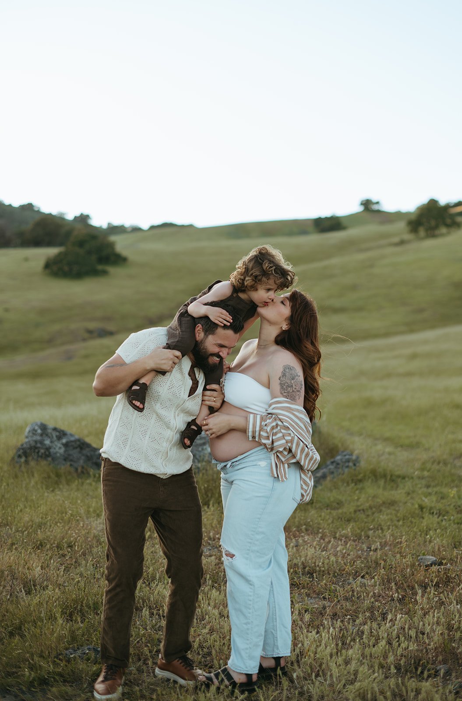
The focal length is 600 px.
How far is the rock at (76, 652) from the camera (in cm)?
440.6
